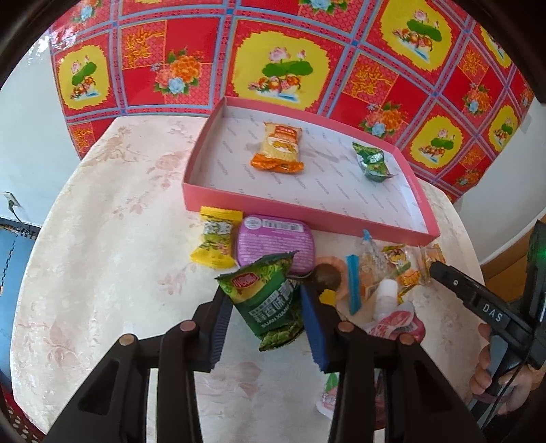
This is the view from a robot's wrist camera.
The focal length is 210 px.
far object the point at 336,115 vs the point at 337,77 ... point at 336,115
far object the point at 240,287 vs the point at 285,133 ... point at 285,133
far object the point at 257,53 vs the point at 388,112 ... point at 388,112
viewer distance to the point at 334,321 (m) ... 0.081
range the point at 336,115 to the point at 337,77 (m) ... 0.063
